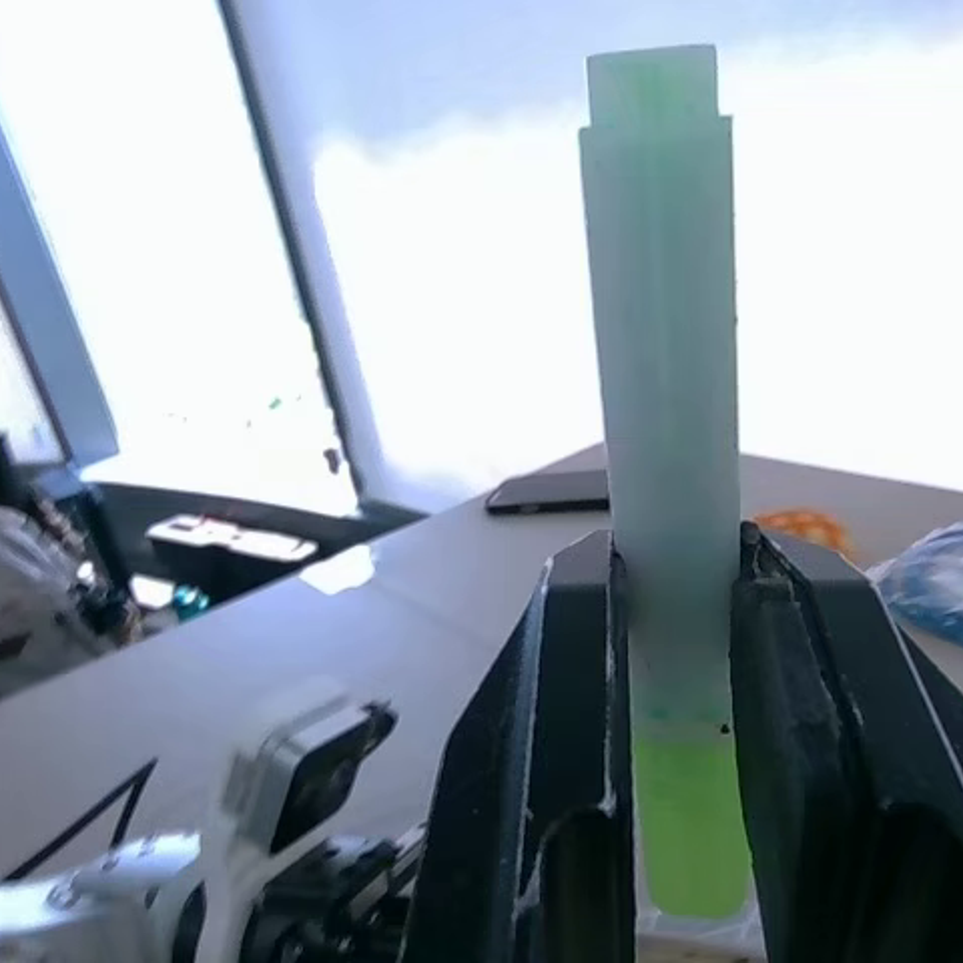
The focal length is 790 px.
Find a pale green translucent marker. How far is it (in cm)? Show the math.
Location: (663, 404)
Endpoints: (610, 487), (736, 482)
Size in pixels = sqrt((736 - 610)^2 + (487 - 482)^2) = 126 px
Actual size: about 1.4 cm
Distance = focal length * actual size / size in pixels = 790 * 1.4 / 126 = 8.8 cm
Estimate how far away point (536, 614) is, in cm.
7.9
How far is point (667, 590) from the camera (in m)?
0.092
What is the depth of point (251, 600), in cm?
69.8
